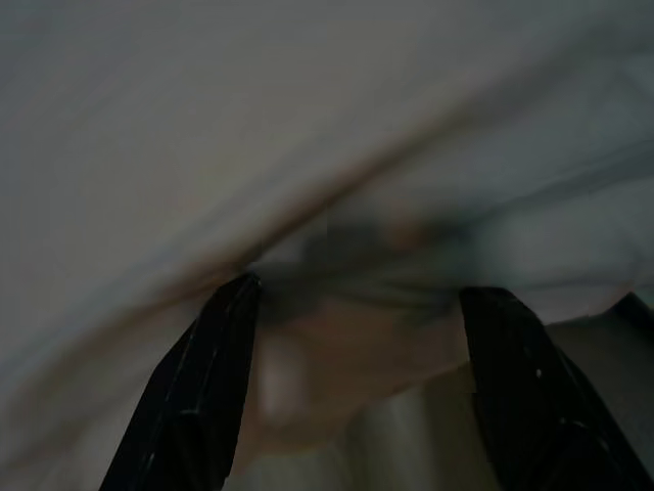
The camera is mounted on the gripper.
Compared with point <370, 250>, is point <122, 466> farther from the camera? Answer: No.
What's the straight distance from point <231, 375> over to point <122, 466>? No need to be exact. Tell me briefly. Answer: Approximately 0.02 m.
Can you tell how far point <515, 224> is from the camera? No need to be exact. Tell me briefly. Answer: Maybe 0.10 m.
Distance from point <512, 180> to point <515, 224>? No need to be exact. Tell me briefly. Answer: roughly 0.01 m
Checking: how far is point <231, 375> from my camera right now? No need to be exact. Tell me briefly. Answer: Maybe 0.08 m.
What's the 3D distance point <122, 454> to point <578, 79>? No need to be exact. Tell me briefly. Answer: Somewhere around 0.11 m.
